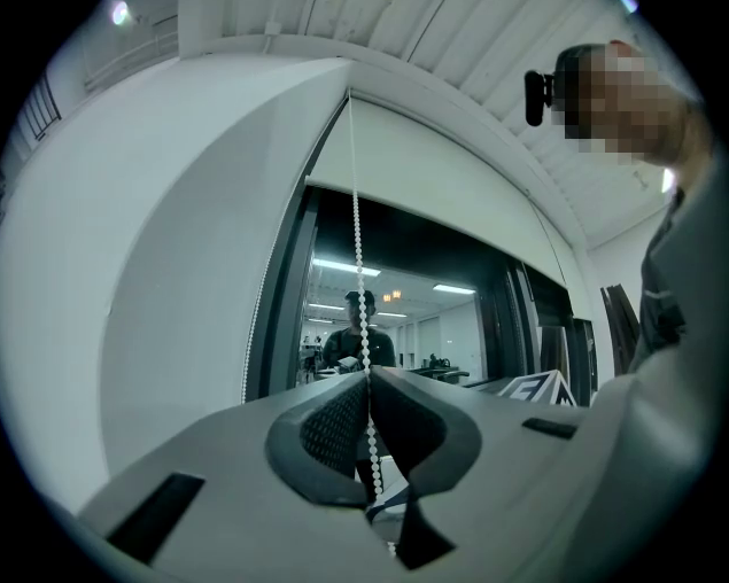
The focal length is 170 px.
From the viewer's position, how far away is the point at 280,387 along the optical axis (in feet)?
0.881

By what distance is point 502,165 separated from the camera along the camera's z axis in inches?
36.28

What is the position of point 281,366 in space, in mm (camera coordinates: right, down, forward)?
(-149, 136, 281)

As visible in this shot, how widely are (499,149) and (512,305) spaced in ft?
3.853

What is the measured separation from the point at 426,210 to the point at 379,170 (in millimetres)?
177

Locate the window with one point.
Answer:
(479,329)

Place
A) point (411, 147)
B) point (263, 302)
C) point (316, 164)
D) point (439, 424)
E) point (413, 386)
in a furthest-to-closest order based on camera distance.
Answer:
point (411, 147) > point (316, 164) > point (263, 302) > point (413, 386) > point (439, 424)

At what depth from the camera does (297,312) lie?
0.327 m

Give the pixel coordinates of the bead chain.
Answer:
[356,225]

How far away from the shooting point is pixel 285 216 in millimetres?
328

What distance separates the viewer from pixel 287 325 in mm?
307

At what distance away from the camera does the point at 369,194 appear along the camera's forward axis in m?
0.380

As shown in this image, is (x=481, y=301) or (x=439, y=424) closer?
(x=439, y=424)

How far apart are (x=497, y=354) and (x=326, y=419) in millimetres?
819

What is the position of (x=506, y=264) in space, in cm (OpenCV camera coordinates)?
(63.1, -11.8, 63.4)

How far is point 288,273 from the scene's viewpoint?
13.24 inches

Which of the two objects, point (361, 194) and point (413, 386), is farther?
point (361, 194)

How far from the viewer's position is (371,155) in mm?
448

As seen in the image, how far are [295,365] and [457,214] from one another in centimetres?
60.0

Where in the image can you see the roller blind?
(456, 191)
